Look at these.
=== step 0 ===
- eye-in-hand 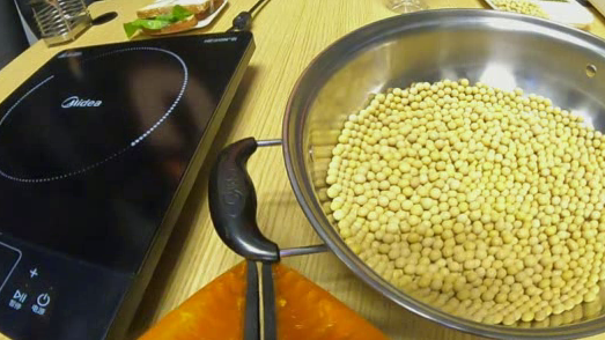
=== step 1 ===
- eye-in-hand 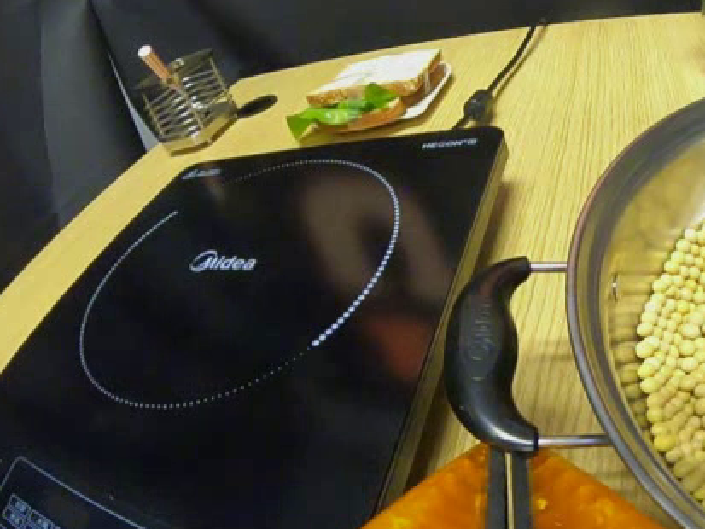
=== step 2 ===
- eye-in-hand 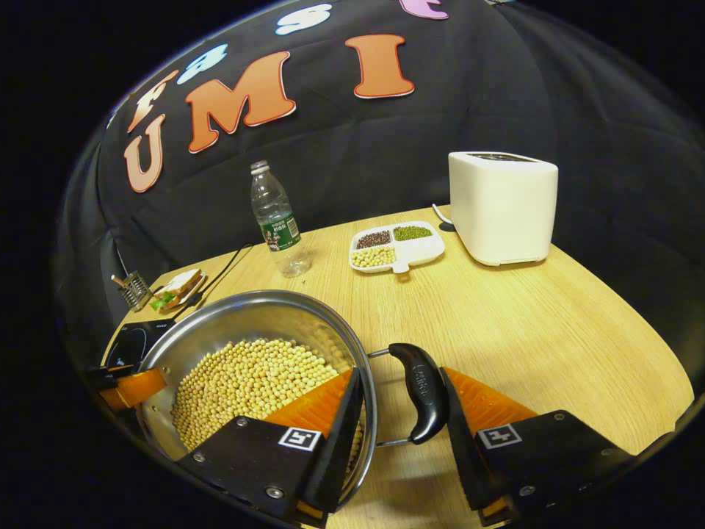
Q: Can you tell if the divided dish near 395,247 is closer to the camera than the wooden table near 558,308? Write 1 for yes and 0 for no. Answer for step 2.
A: 0
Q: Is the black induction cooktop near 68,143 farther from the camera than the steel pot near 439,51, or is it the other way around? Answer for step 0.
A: the steel pot
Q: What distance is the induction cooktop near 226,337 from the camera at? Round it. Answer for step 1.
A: 24cm
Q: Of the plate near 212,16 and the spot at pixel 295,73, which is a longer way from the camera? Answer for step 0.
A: the plate near 212,16
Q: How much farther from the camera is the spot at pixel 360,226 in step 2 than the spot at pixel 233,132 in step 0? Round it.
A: 21cm
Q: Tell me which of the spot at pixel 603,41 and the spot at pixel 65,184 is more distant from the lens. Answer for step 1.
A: the spot at pixel 65,184
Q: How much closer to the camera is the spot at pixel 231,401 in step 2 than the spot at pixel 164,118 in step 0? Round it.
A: 7cm
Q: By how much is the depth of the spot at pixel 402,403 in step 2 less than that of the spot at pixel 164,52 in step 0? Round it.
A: 16cm
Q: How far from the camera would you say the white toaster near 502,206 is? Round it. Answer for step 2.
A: 21cm
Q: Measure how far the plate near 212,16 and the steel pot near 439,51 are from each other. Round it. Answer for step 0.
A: 32cm
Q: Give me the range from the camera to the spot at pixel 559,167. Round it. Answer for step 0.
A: 21cm
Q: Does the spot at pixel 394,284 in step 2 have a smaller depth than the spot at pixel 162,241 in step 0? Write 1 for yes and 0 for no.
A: 0
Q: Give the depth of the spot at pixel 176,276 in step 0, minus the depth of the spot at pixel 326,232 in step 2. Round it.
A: -33cm
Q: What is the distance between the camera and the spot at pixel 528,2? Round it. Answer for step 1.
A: 59cm
